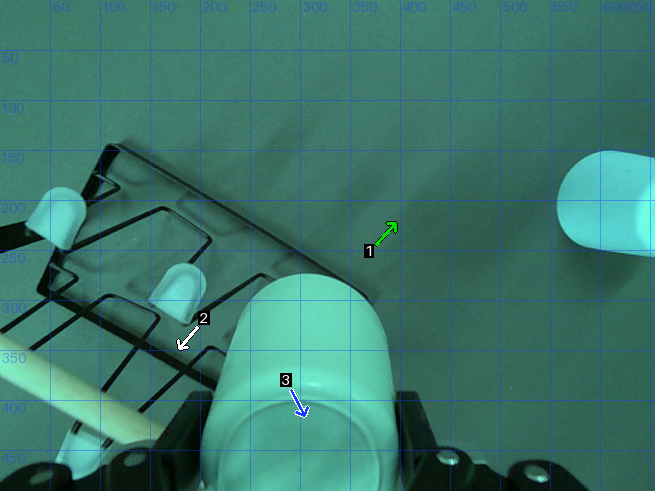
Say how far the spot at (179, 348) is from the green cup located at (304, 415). approximately 0.275 meters
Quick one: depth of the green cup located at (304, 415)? approximately 0.123 meters
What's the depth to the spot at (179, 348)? approximately 0.371 meters
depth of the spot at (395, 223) approximately 0.359 meters
